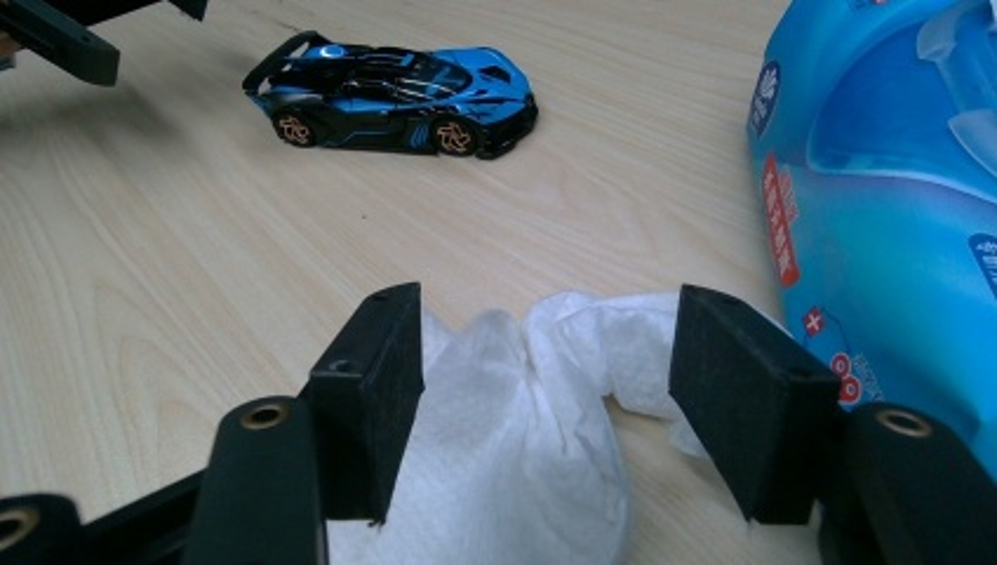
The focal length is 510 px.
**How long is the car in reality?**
6.0 inches.

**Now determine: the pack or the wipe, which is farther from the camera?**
The wipe.

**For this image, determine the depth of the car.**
10.0 inches.

